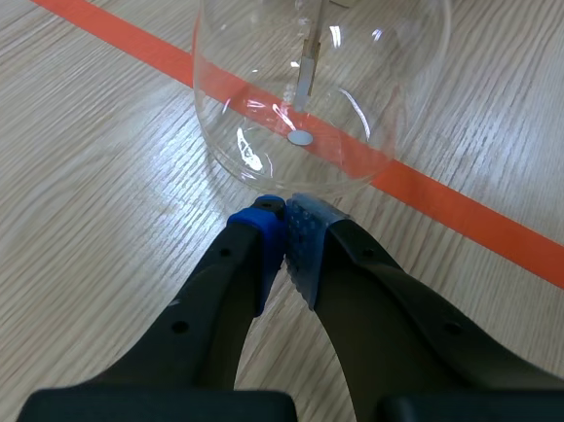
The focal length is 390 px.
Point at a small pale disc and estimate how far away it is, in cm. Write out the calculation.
Position in the image: (302, 137)
Endpoints: (287, 135), (312, 140)
Apparent span = √((312 - 287)² + (140 - 135)²) = 25 px
Actual span ≈ 1.2 cm
Distance from the camera = focal length × actual span / apparent span = 390 × 1.2 / 25 = 18.7 cm
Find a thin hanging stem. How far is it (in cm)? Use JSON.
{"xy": [310, 52], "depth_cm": 21.8}
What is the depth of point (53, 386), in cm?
13.4
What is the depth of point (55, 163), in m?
0.178
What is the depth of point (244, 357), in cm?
14.0
